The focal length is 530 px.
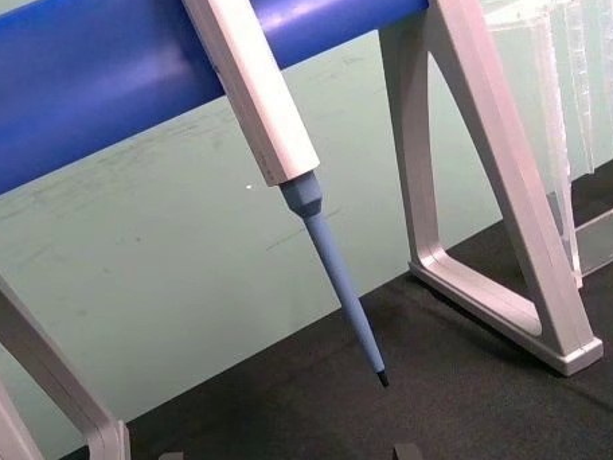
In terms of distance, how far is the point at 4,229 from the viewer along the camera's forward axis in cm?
59.0

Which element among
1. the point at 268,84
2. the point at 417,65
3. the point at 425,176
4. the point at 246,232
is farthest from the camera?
the point at 246,232

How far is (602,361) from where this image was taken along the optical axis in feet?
0.999

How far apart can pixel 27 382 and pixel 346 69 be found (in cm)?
58.1

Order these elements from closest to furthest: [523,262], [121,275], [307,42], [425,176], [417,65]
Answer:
[307,42] < [523,262] < [417,65] < [425,176] < [121,275]

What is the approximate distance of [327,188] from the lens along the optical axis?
0.745m

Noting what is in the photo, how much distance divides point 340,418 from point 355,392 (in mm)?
24

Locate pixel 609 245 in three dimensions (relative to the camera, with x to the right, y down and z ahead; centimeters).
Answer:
(21.1, 1.1, 38.4)

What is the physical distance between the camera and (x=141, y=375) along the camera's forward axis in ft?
2.302

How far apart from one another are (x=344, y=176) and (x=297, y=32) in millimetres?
505

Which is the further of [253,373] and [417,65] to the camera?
[253,373]

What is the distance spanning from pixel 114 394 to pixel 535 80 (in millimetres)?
761

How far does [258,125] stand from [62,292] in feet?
1.684

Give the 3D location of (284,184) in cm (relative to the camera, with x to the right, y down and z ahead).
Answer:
(-1.0, -2.0, 23.5)

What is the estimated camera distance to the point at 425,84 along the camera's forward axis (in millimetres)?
340

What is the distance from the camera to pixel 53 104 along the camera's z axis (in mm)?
225

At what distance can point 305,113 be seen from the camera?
0.706 m

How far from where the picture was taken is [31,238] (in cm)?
60.5

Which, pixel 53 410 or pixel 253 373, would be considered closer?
pixel 253 373

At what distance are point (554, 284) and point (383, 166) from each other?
496 mm

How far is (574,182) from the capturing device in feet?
1.630

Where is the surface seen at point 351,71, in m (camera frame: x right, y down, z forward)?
(0.058, -0.208, 0.718)
